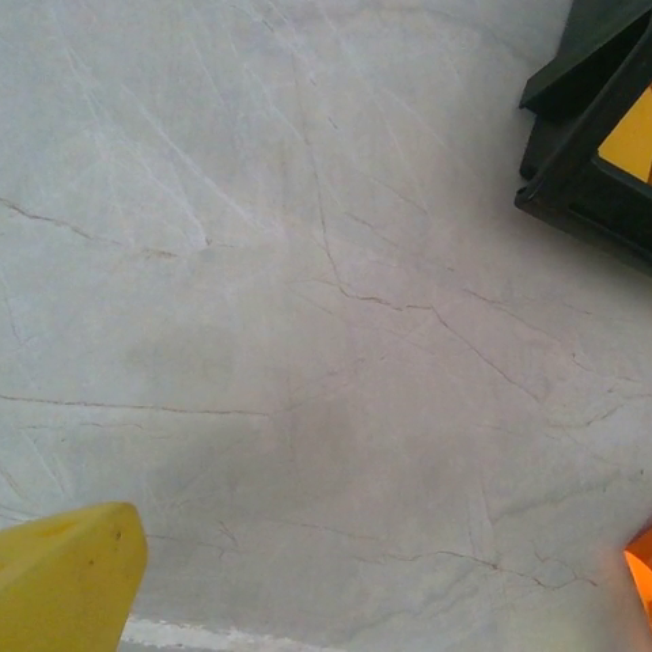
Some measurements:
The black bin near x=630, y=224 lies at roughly 0.194 m from the camera.
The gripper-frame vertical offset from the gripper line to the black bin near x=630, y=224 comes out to 0.021 m up.
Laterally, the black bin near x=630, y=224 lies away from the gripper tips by 0.082 m to the right.
